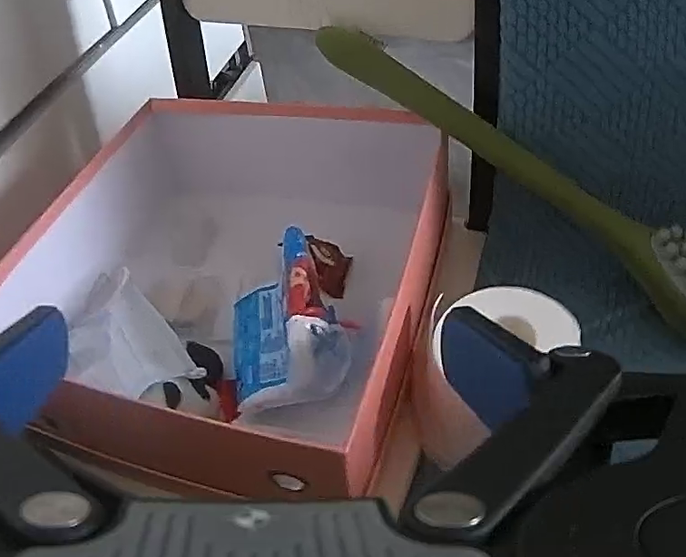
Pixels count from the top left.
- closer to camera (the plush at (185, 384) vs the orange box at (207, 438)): The orange box.
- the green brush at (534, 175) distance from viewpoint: 52.5cm.
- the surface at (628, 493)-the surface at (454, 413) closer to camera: The surface at (628, 493).
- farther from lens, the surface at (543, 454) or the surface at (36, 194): The surface at (36, 194).
